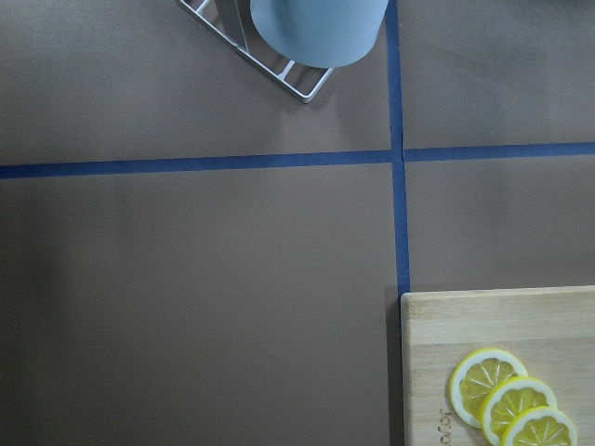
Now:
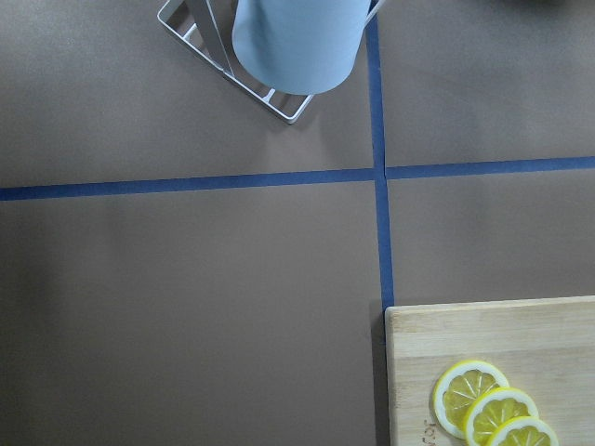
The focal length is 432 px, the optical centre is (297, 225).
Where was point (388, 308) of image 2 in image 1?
[404, 294]
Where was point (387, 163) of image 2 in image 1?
[405, 144]
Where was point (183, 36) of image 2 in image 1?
[196, 10]
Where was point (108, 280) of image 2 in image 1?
[116, 261]
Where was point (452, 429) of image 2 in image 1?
[468, 419]
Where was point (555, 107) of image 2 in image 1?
[579, 89]
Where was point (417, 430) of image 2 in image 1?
[433, 419]
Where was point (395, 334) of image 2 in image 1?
[411, 320]
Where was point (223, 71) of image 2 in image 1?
[237, 46]
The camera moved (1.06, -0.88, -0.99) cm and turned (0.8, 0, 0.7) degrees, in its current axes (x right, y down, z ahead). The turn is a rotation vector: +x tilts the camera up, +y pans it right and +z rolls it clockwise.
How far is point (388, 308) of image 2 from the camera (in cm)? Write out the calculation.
Same point in image 1: (404, 294)
Lens distortion: small
With the camera's turn undone = (404, 294) rotated by (-0.8, 0, -0.7) degrees = (405, 299)
Shift in x = 405 - 388 = 17 px
Pixels from centre = 405 - 297 = 108 px
Depth = (focal length × move right - pixels from centre × move ahead) / shift = (432 × 1.06 - 108 × (-0.99)) / 17 = (457.92 - (-106.92)) / 17 = 564.84 / 17 = 33.2 cm
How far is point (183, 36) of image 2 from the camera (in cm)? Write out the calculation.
Same point in image 1: (196, 10)
Lens distortion: small
With the camera's turn undone = (196, 10) rotated by (-0.8, 0, -0.7) degrees = (194, 19)
Shift in y = 19 - 36 = -17 px
Pixels from centre = 19 - 225 = -206 px
Depth = (focal length × move down - pixels from centre × move ahead) / shift = (432 × (-0.88) - (-206) × (-0.99)) / (-17) = (-380.16 - 203.94) / (-17) = -584.1 / (-17) = 34.4 cm
